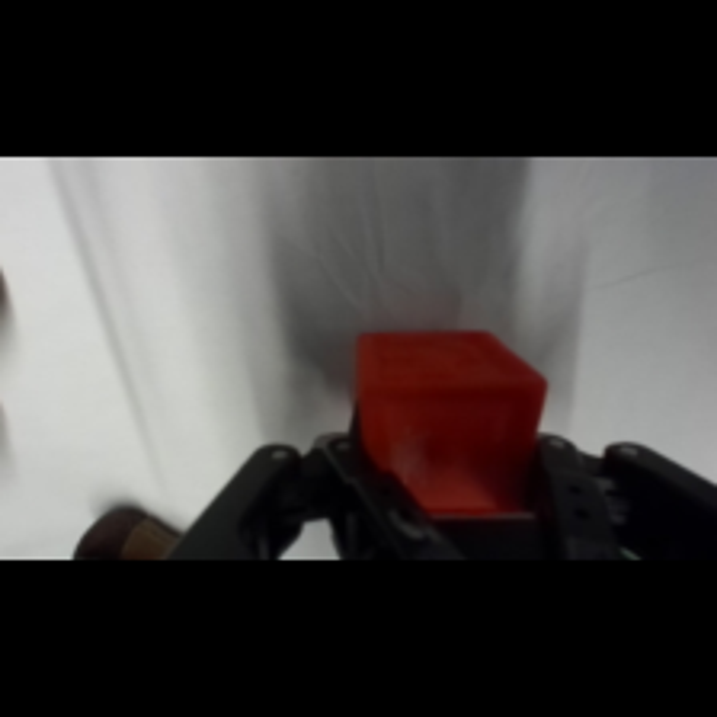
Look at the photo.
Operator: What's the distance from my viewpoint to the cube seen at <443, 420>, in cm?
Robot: ~12 cm.
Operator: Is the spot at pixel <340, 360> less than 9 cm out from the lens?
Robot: No.
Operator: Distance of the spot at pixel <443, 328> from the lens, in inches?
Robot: ~6 in.
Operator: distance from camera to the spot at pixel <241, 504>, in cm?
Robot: ~9 cm.
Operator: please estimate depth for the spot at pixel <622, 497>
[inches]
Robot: ~4 in.
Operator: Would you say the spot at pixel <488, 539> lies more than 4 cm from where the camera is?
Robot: Yes.
